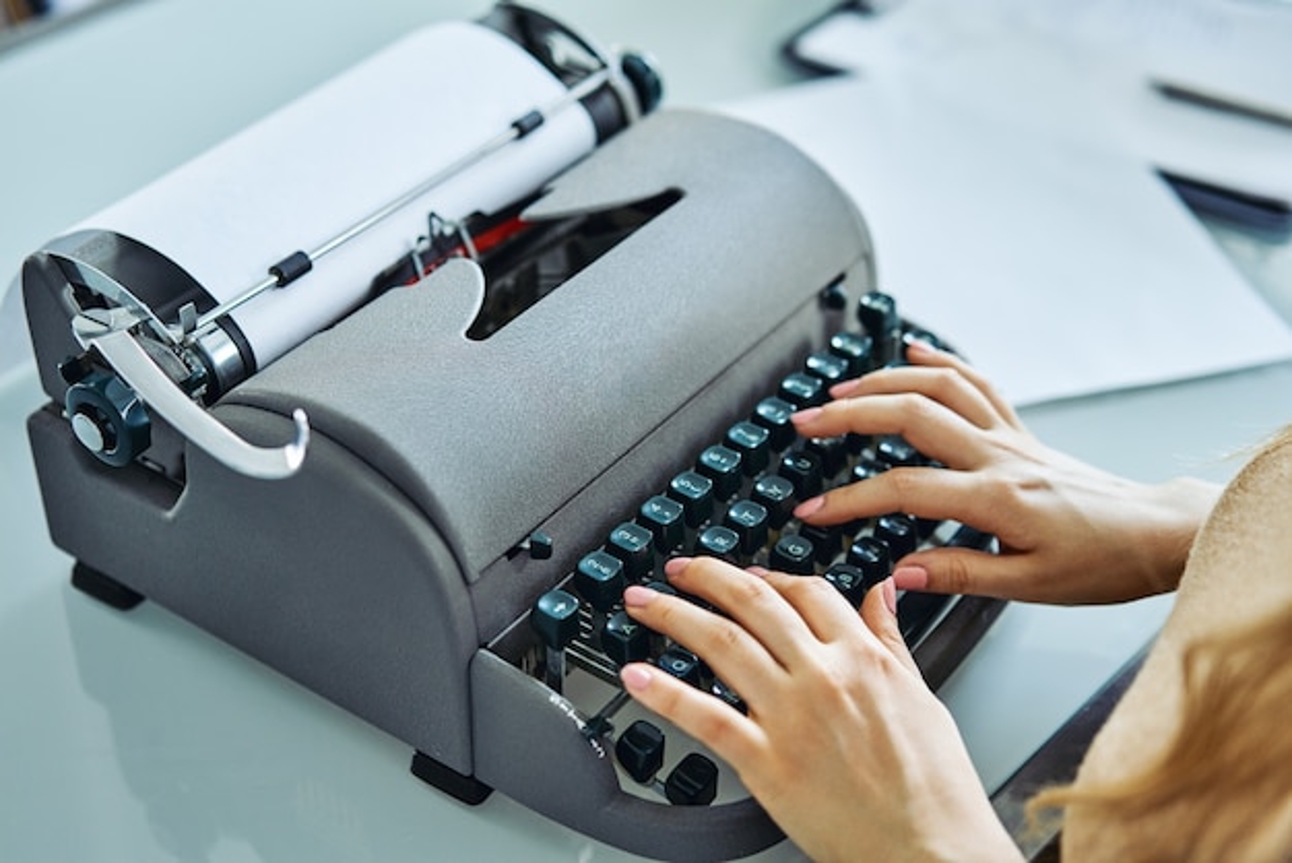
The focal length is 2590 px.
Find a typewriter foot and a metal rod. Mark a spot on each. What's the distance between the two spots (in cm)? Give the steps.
Typewriter foot: at (448, 779), depth ≈ 95.8 cm
Metal rod: at (415, 193), depth ≈ 102.7 cm
Offset across the image ≈ 22.4 cm
Depth offset = 102.7 − 95.8 = 6.9 cm
Straight-line distance = √(offset across the image² + depth offset²) = √(22.4² + 6.9²) = 23.4 cm
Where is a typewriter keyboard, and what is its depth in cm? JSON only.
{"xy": [739, 533], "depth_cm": 98.1}
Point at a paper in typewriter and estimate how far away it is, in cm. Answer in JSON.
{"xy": [353, 176], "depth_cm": 102.0}
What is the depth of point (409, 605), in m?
0.919
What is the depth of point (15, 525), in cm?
107.5
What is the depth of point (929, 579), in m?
0.989
